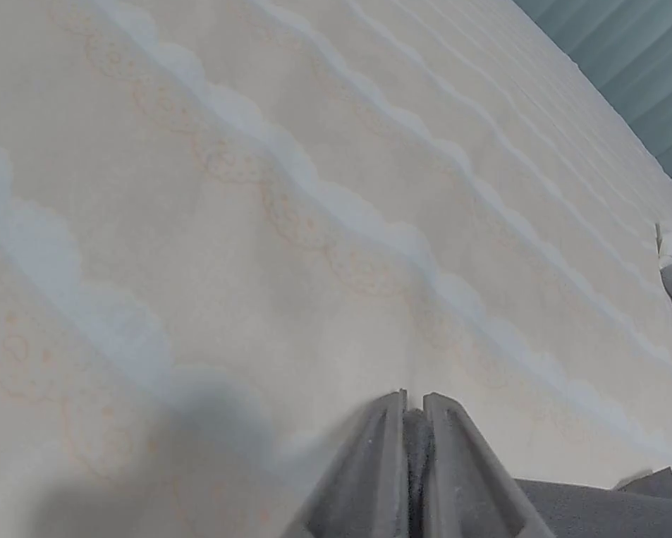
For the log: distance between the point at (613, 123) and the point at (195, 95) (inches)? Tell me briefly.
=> ~34.5 inches
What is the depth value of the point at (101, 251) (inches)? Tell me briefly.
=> The depth is 3.4 inches.
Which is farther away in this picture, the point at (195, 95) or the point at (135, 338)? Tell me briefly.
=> The point at (195, 95) is deeper.
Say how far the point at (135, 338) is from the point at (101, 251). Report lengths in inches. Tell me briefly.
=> Best guess: 0.9 inches.
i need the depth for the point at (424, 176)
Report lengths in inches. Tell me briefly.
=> Depth: 6.3 inches.
